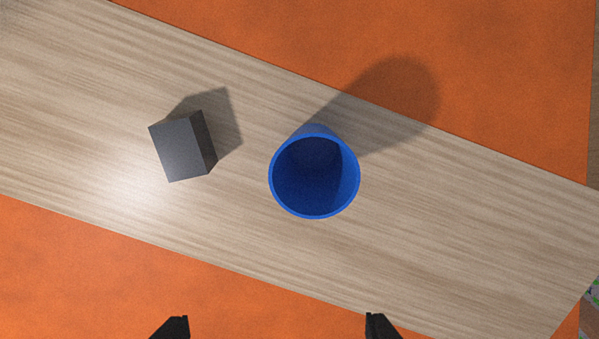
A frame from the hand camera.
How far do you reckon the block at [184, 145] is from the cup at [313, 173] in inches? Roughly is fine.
approx. 5 inches
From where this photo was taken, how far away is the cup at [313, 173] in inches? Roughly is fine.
approx. 14 inches
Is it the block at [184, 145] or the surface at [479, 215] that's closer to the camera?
the block at [184, 145]
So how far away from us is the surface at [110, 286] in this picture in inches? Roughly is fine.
approx. 16 inches
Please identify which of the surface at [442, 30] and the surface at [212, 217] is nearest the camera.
the surface at [442, 30]
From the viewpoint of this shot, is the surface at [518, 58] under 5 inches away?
no
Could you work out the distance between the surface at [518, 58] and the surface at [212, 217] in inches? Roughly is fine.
approx. 13 inches
